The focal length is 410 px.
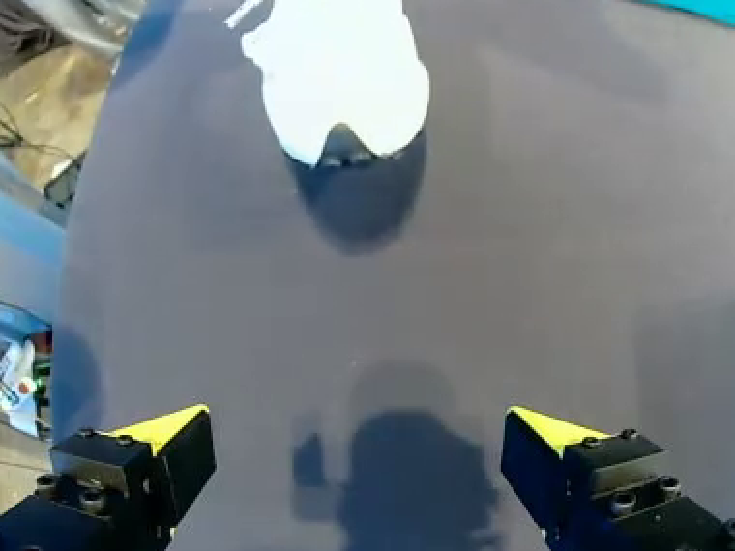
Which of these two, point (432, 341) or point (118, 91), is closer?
point (432, 341)

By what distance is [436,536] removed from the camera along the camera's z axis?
0.23m

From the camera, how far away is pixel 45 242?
0.56m

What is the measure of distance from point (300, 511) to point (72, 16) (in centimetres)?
184.9

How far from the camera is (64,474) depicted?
0.06 m

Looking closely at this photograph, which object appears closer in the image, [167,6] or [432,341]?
[432,341]

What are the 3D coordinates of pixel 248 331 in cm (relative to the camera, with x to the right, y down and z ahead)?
(-8.7, 4.1, 28.8)

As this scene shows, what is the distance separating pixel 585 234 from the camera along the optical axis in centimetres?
28.4

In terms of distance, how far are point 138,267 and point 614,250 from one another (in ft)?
1.29

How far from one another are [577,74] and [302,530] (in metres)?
0.46

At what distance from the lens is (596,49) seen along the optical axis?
0.34 meters

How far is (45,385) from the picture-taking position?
2.439 ft

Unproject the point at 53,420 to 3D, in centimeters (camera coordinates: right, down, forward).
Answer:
(-29.2, 13.8, 27.8)

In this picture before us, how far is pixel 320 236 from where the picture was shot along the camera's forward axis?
0.996 ft

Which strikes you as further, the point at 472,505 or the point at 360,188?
the point at 360,188

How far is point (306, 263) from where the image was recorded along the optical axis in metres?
0.30

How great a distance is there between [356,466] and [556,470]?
20.5 cm

